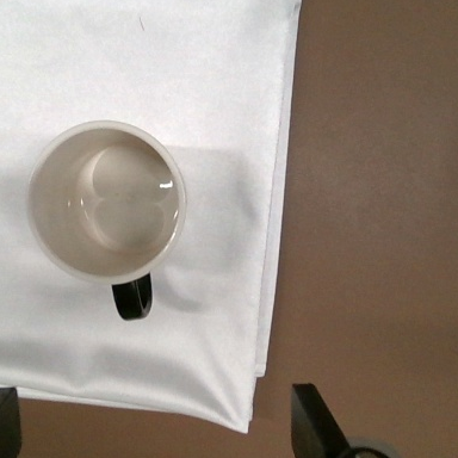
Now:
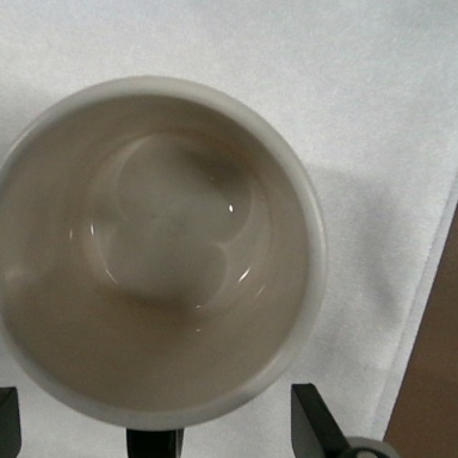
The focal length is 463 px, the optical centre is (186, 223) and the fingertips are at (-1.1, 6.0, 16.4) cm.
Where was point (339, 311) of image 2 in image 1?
[232, 229]
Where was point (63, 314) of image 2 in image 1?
[74, 247]
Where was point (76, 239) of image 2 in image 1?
[74, 213]
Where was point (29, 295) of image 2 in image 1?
[54, 236]
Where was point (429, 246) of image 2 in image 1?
[271, 181]
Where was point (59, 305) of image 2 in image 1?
[70, 243]
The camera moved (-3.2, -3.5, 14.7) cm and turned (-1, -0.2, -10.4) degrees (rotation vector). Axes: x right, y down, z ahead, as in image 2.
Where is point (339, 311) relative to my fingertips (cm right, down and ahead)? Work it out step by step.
In image 1: (232, 229)
Lens distortion: small
Without the rotation = (232, 229) rotated by (1, 0.2, 10.4) degrees = (233, 229)
Shift in x = 233 − 339 = -106 px
Pixels from centre = 233 − 186 = 47 px
Depth = (focal length × move right − pixels from centre × move ahead) ÷ shift = (463 × (-3.2) − 47 × 14.7) ÷ (-106) = (-1481.6 − 690.9) ÷ (-106) = -2172.5 ÷ (-106) = 20.5 cm
Right of the camera = (x − centre x) × depth ÷ focal length = (339 − 186) × 20.5 ÷ 463 = 6.8 cm
Down from the camera = (y − centre y) × depth ÷ focal length = (311 − 223) × 20.5 ÷ 463 = 3.9 cm
From the fingertips = (right, down, depth) − fingertips = (6.8, 3.9, 20.5) − (-1.1, 6.0, 16.4) = (7.9, -2.1, 4.1) cm
Would the fingertips close on that exact spot? no
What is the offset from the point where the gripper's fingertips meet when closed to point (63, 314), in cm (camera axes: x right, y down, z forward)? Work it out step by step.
In image 1: (74, 247)
Lens distortion: small
Without the rotation = (74, 247) rotated by (1, 0.2, 10.4) degrees = (74, 218)
Shift in y = 218 − 314 = -96 px
Pixels from centre = 218 − 223 = -5 px
Depth = (focal length × move down − pixels from centre × move ahead) ÷ shift = (463 × (-3.5) − (-5) × 14.7) ÷ (-96) = (-1620.5 − (-73.5)) ÷ (-96) = -1547 ÷ (-96) = 16.1 cm
Right of the camera = (x − centre x) × depth ÷ focal length = (63 − 186) × 16.1 ÷ 463 = -4.3 cm
Down from the camera = (y − centre y) × depth ÷ focal length = (314 − 223) × 16.1 ÷ 463 = 3.2 cm
From the fingertips = (right, down, depth) − fingertips = (-4.3, 3.2, 16.1) − (-1.1, 6.0, 16.4) = (-3.2, -2.8, -0.3) cm
Would the fingertips close on that exact spot? no
